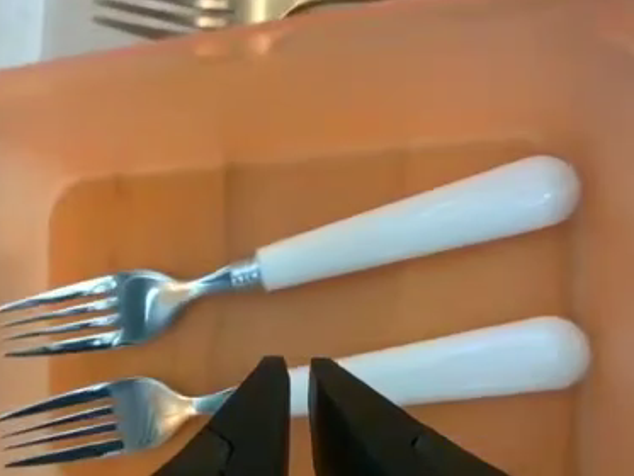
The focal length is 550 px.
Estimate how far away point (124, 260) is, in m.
0.18
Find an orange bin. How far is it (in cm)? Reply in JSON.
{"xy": [150, 157], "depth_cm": 18.0}
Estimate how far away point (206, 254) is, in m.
0.17
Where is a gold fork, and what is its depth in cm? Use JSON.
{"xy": [181, 4], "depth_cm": 17.7}
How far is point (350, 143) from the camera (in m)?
0.16
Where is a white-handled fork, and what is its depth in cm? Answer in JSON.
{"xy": [509, 201], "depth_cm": 13.6}
